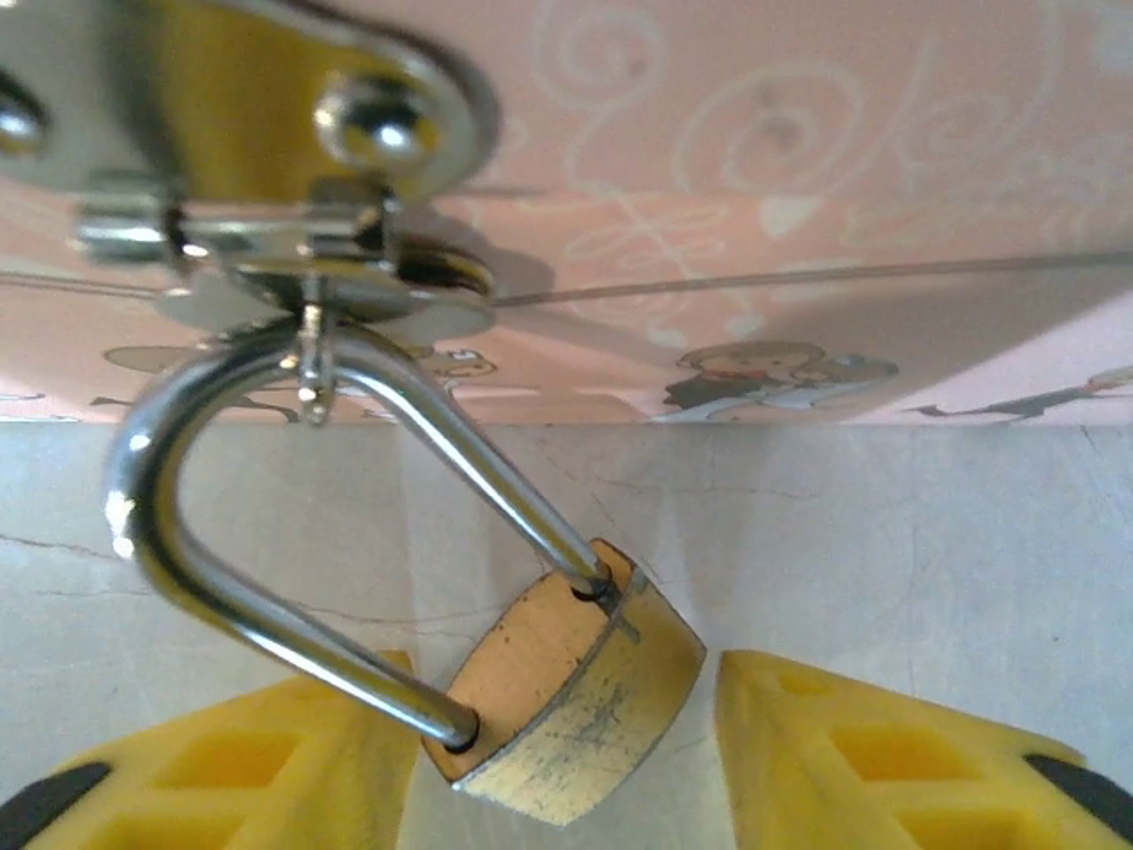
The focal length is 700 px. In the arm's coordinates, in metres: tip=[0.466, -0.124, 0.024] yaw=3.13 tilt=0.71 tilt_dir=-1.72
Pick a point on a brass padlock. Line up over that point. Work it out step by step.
Brass padlock: at (563, 693)
Where the gripper would land: (562, 690)
Offset right in the picture ≈ -0.003 m
Offset up in the picture ≈ 0.002 m
Picture right, in the arm's axes = (cos(yaw), sin(yaw)) = (cos(3.13), sin(3.13)) = (-1.000, 0.012)
Picture up, in the arm's axes = (-sin(yaw), cos(yaw)) = (-0.012, -1.000)
Move = offset right × picture right + offset up × picture up = -0.003 × (-1.000, 0.012) + 0.002 × (-0.012, -1.000) = (0.003, -0.002) m
New position = tip + move = (0.466, -0.124) + (0.003, -0.002) = (0.469, -0.126) m
Distance to move = √(0.003² + (-0.002)²) = 0.004 m
Lined up before moving (within 0.02 m)? 0.004 < 0.02, so yes
